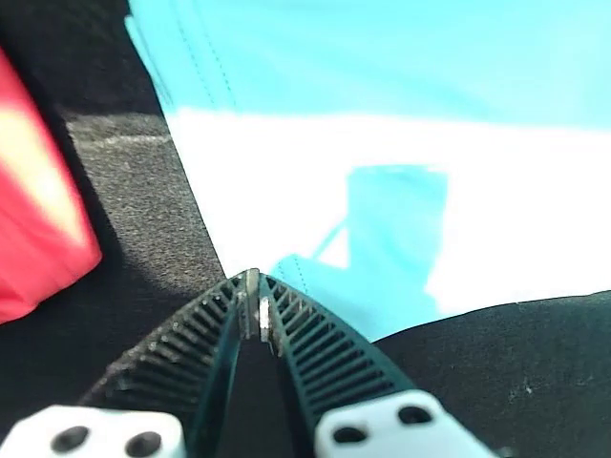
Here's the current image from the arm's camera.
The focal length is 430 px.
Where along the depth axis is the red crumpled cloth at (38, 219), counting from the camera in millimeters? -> 150 mm
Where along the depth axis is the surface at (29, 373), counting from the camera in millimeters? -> 188 mm
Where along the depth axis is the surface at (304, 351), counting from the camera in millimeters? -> 98 mm
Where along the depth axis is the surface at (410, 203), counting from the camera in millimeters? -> 165 mm
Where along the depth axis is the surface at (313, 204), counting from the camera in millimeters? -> 164 mm
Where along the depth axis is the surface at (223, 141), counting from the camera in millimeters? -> 151 mm
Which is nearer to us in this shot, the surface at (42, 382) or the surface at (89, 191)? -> the surface at (89, 191)
